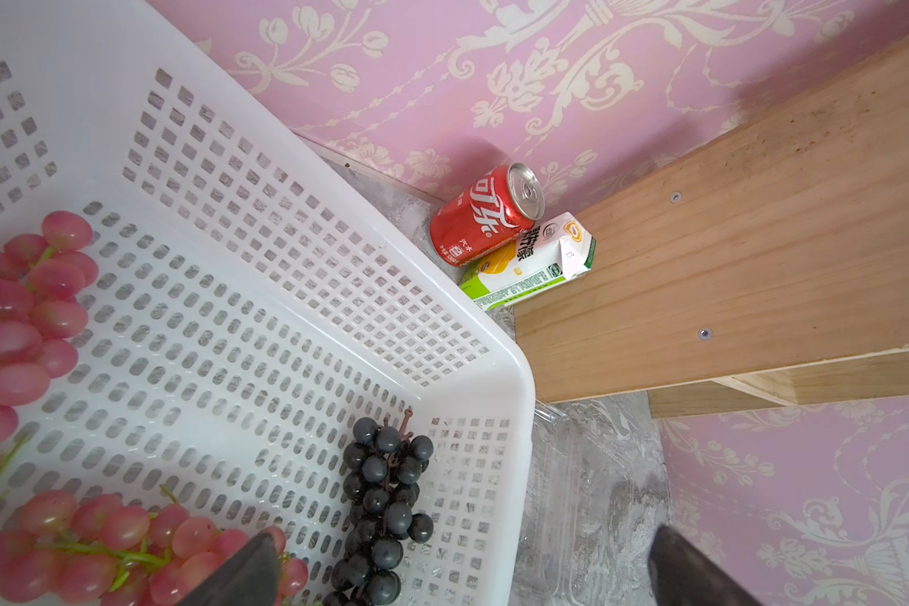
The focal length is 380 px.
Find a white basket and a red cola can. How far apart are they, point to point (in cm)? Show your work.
White basket: pixel (276, 320), depth: about 28.3 cm
Red cola can: pixel (497, 207), depth: about 34.8 cm
Gap across the image: about 19.7 cm
Depth gap = 34.8 - 28.3 = 6.5 cm
Total distance = sqrt(gap across the image^2 + depth gap^2) = sqrt(19.7^2 + 6.5^2) = 20.7 cm
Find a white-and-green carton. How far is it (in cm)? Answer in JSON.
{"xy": [546, 257], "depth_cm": 35.8}
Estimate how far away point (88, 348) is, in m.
0.208
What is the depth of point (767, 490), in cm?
66.3
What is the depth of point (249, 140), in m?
0.207
